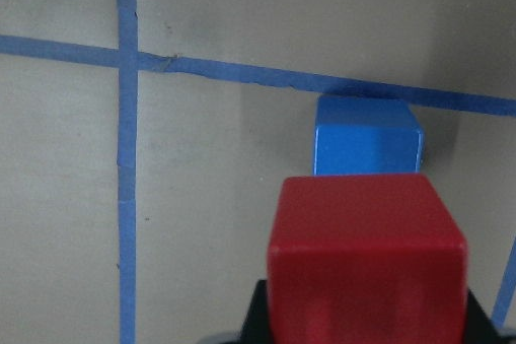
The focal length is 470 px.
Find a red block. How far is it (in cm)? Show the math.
Location: (368, 248)
Endpoints: (269, 276), (465, 276)
Apparent size = 465 - 269 = 196 px
Actual size ~ 5.0 cm
Distance = focal length * actual size / apparent size = 470 * 5.0 / 196 = 12.0 cm
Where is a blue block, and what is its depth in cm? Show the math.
Location: (366, 136)
Endpoints: (315, 134), (423, 134)
Apparent size = 423 - 315 = 108 px
Actual size ~ 4.8 cm
Distance = focal length * actual size / apparent size = 470 * 4.8 / 108 = 20.9 cm
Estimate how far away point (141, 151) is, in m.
0.27
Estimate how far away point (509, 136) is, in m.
0.26
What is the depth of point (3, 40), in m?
0.24
